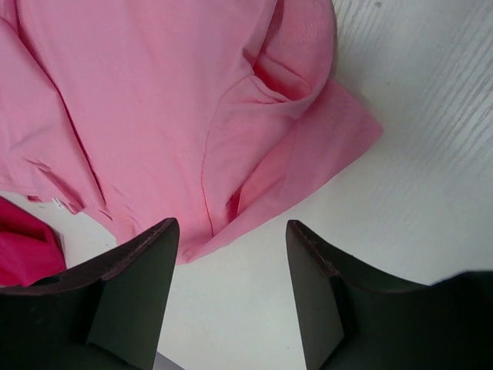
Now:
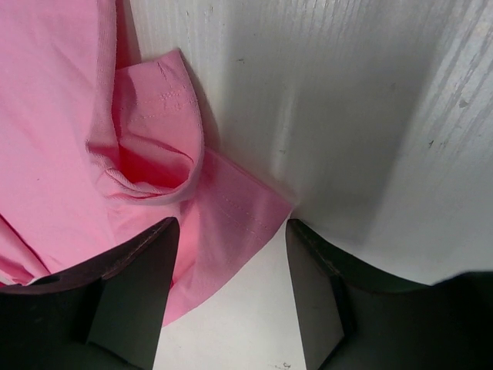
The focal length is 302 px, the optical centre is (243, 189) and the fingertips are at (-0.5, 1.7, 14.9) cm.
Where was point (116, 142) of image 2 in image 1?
[256, 58]
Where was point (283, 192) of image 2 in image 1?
[380, 118]
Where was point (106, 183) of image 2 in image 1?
[243, 87]
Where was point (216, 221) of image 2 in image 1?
[313, 140]
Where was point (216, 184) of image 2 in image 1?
[323, 109]
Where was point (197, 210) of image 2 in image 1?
[296, 132]
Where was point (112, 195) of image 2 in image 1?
[241, 101]
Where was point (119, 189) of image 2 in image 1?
[253, 93]
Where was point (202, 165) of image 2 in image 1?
[323, 86]
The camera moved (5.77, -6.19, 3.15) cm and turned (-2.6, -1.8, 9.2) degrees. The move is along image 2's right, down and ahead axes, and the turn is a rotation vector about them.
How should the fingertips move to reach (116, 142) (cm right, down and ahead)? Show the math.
Match in image 1: (256, 58)
Lens distortion: small
With the camera's turn undone = (256, 58) rotated by (2.6, 1.8, -9.2) degrees = (243, 40)
Shift in x = 243 - 116 = 127 px
Pixels from centre = 243 - 243 = 0 px
Depth = (focal length · move right - pixels from centre · move ahead) / shift = (302 · 5.77 - 0 · 3.15) / 127 = (1742.54 - 0) / 127 = 1742.54 / 127 = 13.7 cm
Right of the camera = (x - centre x) · depth / focal length = (116 - 243) · 13.7 / 302 = -5.8 cm
Down from the camera = (y - centre y) · depth / focal length = (142 - 189) · 13.7 / 302 = -2.1 cm
From the fingertips = (right, down, depth) - fingertips = (-5.8, -2.1, 13.7) - (-0.5, 1.7, 14.9) = (-5.3, -3.8, -1.2) cm
Is that point where the fingertips would close? no
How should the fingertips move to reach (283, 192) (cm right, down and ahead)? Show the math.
Match in image 1: (380, 118)
Lens distortion: small
With the camera's turn undone = (380, 118) rotated by (2.6, 1.8, -9.2) degrees = (379, 80)
Shift in y = 80 - 192 = -112 px
Pixels from centre = 80 - 189 = -109 px
Depth = (focal length · move down - pixels from centre · move ahead) / shift = (302 · (-6.19) - (-109) · 3.15) / (-112) = (-1869.38 - (-343.35)) / (-112) = -1526.03 / (-112) = 13.6 cm
Right of the camera = (x - centre x) · depth / focal length = (283 - 243) · 13.6 / 302 = 1.8 cm
Down from the camera = (y - centre y) · depth / focal length = (192 - 189) · 13.6 / 302 = 0.1 cm
From the fingertips = (right, down, depth) - fingertips = (1.8, 0.1, 13.6) - (-0.5, 1.7, 14.9) = (2.3, -1.6, -1.3) cm
Is that point where the fingertips would close? no
